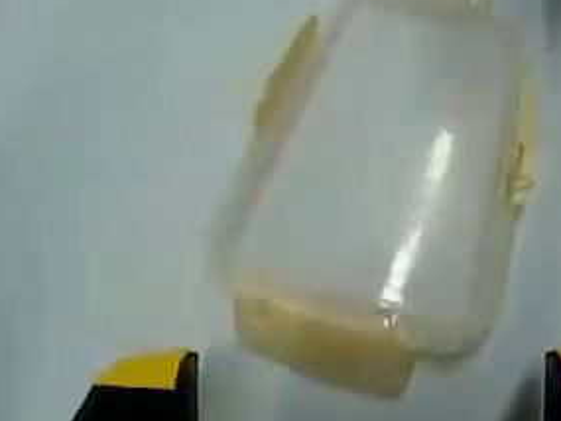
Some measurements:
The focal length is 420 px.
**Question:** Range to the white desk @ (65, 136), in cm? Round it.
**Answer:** 22 centimetres

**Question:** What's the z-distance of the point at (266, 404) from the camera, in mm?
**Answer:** 139 millimetres

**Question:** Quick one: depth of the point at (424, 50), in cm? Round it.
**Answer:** 19 centimetres

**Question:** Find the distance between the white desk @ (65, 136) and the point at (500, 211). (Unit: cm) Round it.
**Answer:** 23 centimetres

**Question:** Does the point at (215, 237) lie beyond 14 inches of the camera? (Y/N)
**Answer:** N

